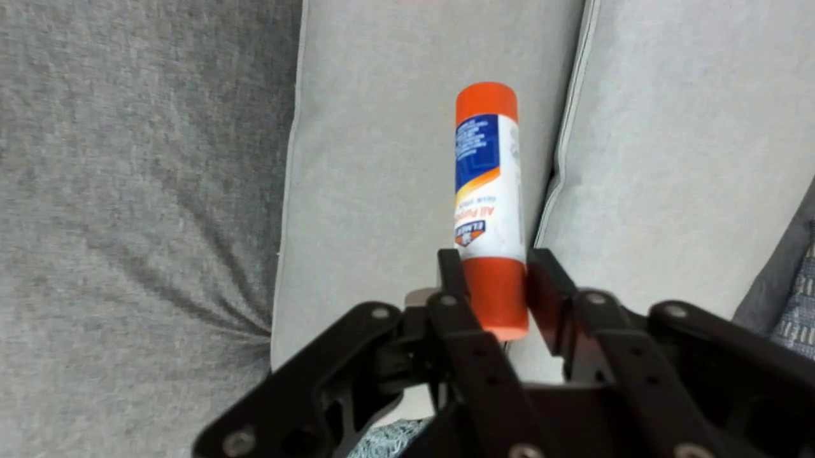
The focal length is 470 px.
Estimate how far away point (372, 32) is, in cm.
40.8
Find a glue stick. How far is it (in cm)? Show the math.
Position in the image: (491, 243)
Edges: (455, 213), (520, 209)
Apparent span = sqrt((520 - 455)^2 + (213 - 209)^2) = 65 px
Actual span ≈ 2.4 cm
Distance from the camera = focal length * actual span / apparent span = 470 * 2.4 / 65 = 17.4 cm
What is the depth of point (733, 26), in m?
0.377
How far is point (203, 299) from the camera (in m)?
0.664
